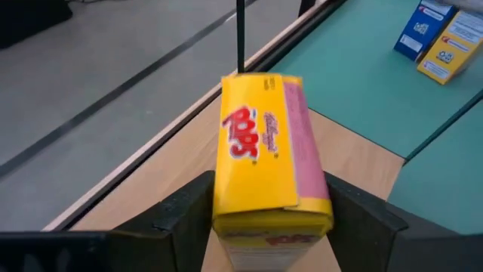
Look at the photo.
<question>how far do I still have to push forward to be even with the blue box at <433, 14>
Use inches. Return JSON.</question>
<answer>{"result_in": 10.5}</answer>
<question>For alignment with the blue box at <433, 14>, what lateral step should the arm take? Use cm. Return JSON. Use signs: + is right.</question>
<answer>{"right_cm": 24.4}</answer>
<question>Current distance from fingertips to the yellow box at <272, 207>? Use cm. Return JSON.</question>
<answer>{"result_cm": 3.1}</answer>
